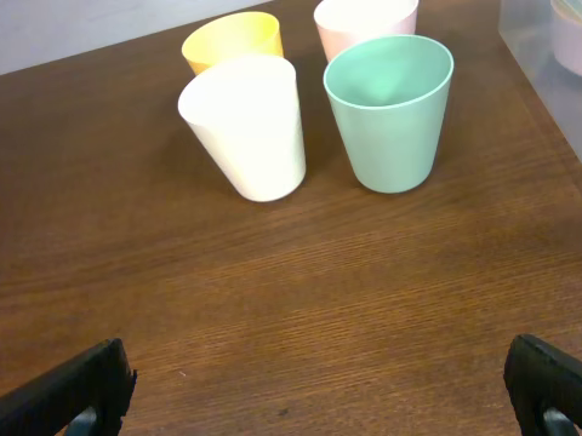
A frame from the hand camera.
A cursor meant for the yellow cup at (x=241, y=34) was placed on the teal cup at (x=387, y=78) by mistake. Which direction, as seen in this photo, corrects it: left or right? left
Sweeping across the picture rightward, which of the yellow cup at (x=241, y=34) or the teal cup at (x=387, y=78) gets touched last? the teal cup
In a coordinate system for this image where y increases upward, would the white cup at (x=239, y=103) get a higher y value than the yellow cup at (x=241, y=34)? no
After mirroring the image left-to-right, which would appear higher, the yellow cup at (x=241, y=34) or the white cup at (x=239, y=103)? the yellow cup
